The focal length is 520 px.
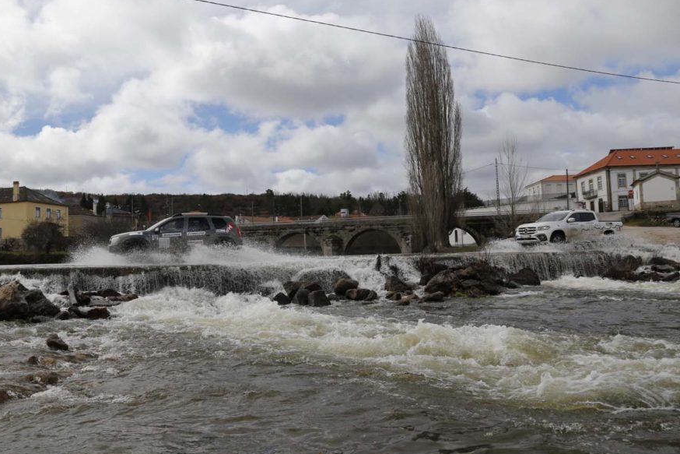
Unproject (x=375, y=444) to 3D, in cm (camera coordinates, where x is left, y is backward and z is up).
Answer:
(-26, -383, -161)

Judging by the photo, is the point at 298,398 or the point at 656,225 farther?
the point at 656,225

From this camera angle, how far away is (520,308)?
12.3m

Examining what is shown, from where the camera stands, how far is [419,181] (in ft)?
102

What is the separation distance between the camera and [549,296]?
48.5 feet

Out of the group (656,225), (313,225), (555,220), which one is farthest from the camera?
(313,225)

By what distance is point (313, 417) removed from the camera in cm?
445

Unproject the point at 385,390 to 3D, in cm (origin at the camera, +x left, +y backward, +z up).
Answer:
(-46, -526, -167)

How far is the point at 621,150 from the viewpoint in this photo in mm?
68092

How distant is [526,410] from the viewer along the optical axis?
4.60 metres

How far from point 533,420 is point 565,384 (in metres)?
1.22

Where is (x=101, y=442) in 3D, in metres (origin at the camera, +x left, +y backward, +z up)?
(1.83, -3.87, -1.65)

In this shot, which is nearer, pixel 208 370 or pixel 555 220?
pixel 208 370

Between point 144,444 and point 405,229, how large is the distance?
142 ft

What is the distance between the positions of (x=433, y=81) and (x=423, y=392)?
28714 mm

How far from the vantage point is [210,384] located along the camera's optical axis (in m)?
5.59

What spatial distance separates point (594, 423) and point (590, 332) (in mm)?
4775

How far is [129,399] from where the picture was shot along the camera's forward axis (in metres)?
5.04

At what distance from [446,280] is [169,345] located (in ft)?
33.6

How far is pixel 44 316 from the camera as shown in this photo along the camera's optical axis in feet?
37.0

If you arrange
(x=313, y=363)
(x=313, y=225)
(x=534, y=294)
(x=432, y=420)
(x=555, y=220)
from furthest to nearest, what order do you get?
(x=313, y=225)
(x=555, y=220)
(x=534, y=294)
(x=313, y=363)
(x=432, y=420)

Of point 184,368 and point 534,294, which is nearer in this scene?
point 184,368

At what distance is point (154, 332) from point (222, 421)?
551 centimetres
